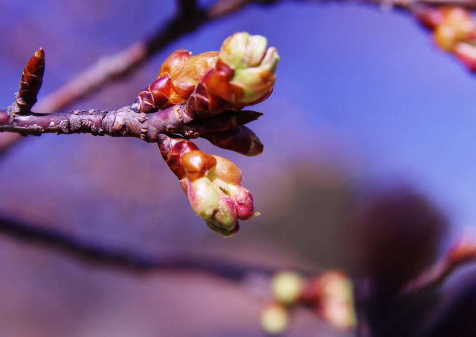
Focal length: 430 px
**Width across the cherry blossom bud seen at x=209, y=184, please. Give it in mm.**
Somewhere near 6 mm.

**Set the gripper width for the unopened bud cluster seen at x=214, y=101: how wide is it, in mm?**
That'd be about 12 mm.

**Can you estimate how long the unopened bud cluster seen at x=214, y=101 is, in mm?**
Looks like 19 mm.

